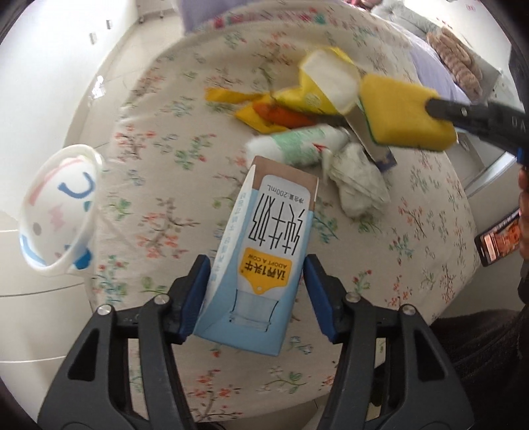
Is the carton at (256, 272) skinnier than 2.1 cm? Answer: no
Please say whether the yellow-green sponge appears left or right of the white bottle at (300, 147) in the photo. Answer: right
Is the yellow-green sponge found to the left or right of the carton at (256, 272) in this wrist-cam image? Answer: right
To get to the white bottle, does the carton at (256, 272) need to travel up or down in the frame? Answer: up
The carton at (256, 272) is the goal: which vertical direction on screen gets the yellow-green sponge there? Answer: down
